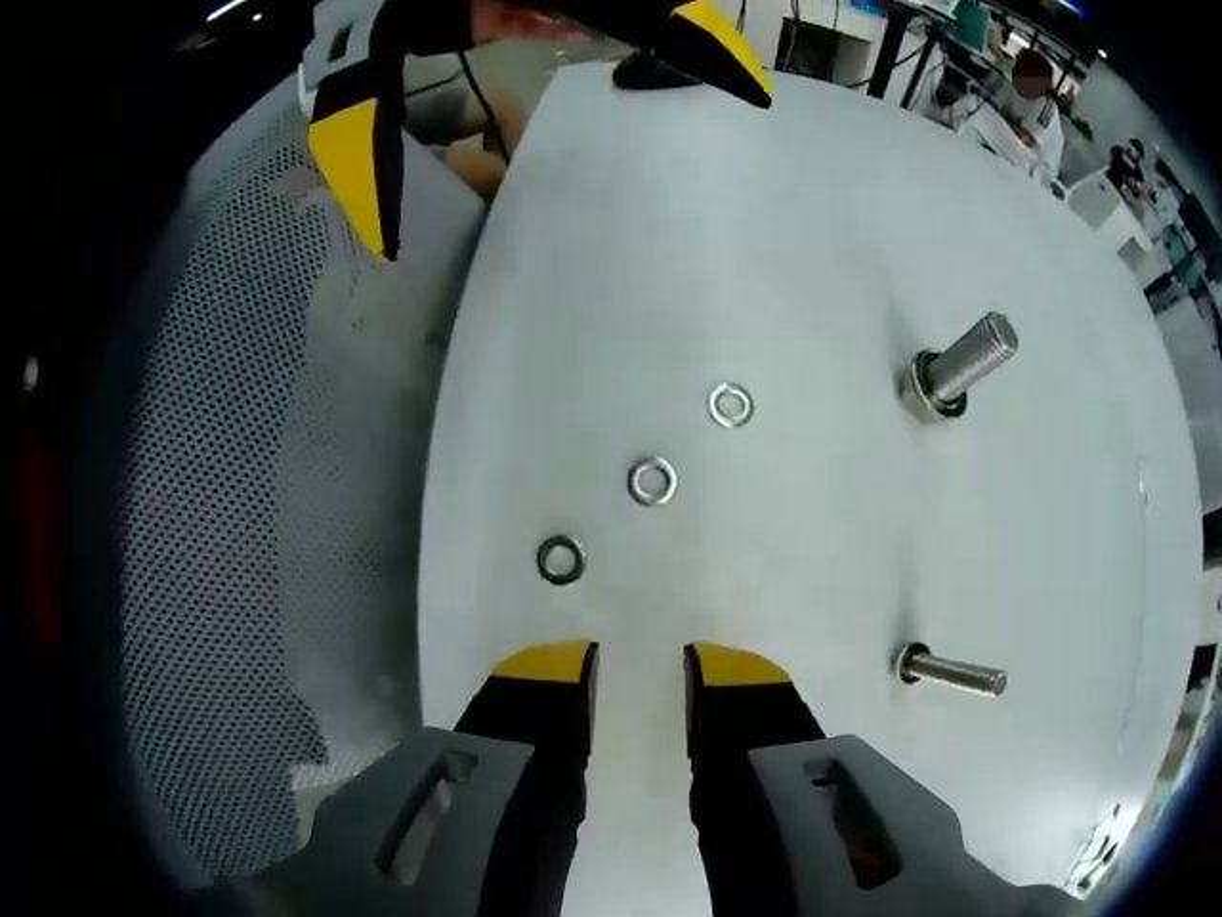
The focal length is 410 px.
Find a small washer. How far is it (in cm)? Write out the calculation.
Position in the image: (652, 467)
Edge pixels: (653, 457), (653, 505)
Span in the image = 505 - 457 = 48 px
Physical span ≈ 1.8 cm
Depth = focal length * physical span / span in the image = 410 * 1.8 / 48 = 15.4 cm
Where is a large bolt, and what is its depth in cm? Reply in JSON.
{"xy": [919, 663], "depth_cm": 11.6}
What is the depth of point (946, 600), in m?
0.13
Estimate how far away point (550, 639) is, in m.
0.14
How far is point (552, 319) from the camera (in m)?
0.17
